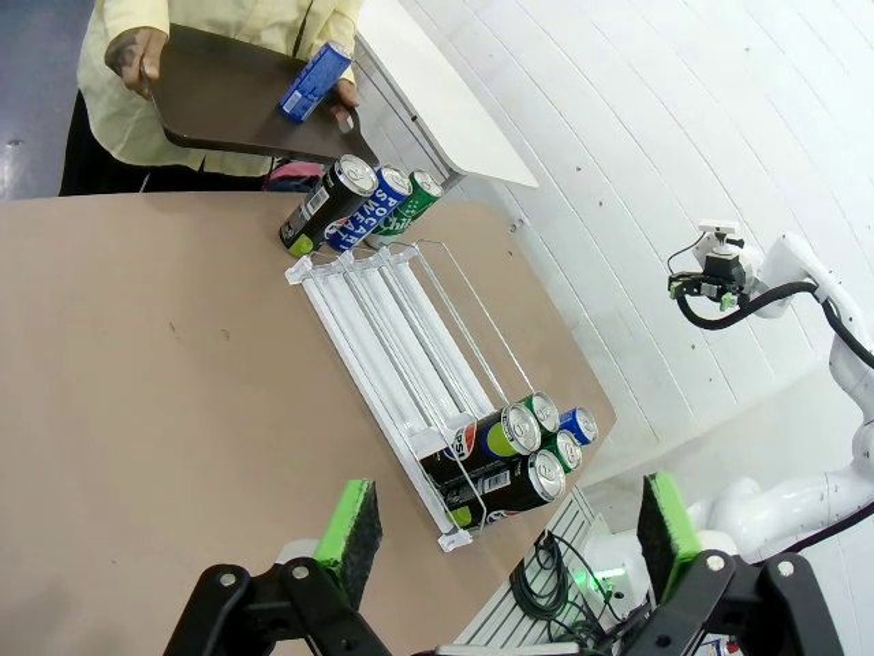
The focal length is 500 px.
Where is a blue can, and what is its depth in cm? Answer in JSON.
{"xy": [396, 185], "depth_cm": 59.2}
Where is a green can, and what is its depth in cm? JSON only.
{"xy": [426, 194], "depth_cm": 64.9}
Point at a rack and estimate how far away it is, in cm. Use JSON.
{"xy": [417, 381], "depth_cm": 63.3}
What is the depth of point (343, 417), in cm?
53.1
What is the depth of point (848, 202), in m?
1.320
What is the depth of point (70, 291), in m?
0.360
